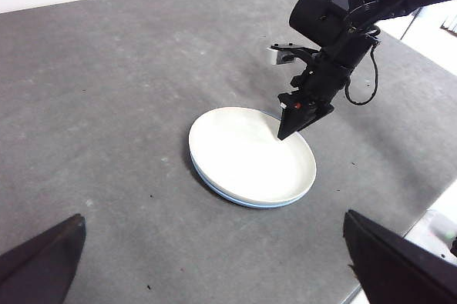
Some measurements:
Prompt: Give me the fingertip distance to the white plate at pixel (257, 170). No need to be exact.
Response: Approx. 42 centimetres

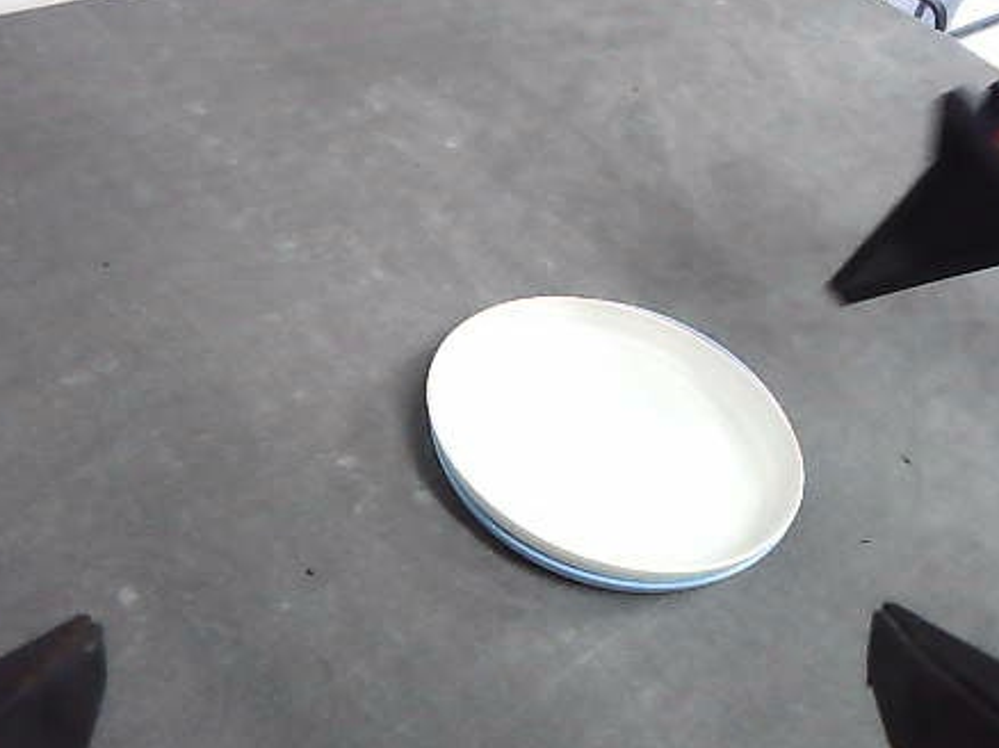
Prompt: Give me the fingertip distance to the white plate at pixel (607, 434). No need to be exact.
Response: Approx. 44 centimetres

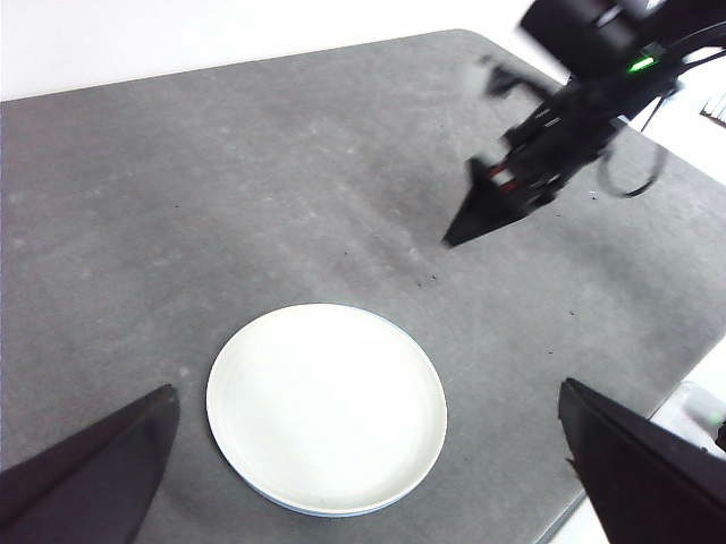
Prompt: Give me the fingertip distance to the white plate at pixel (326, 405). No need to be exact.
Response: Approx. 35 centimetres

